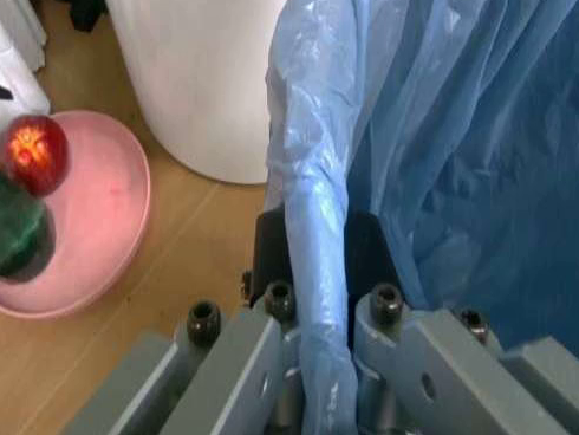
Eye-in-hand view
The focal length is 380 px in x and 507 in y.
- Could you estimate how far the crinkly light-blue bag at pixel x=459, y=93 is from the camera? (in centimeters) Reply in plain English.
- The camera is 19.7 centimeters from the crinkly light-blue bag at pixel x=459, y=93.
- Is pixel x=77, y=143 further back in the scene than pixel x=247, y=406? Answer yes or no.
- yes
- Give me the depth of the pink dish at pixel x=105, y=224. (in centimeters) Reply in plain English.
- Approximately 47.0 centimeters.
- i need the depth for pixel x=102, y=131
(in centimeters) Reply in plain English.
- The camera is 49.7 centimeters from pixel x=102, y=131.
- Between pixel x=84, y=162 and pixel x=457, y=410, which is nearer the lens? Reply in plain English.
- Pretty sure it's pixel x=457, y=410.
